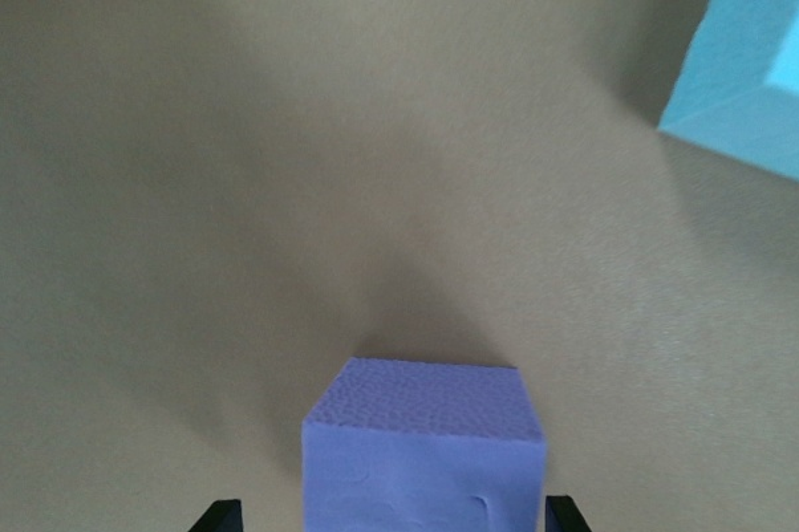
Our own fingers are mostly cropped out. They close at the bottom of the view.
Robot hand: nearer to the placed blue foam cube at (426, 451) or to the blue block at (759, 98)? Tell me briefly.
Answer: It's the placed blue foam cube that's closer.
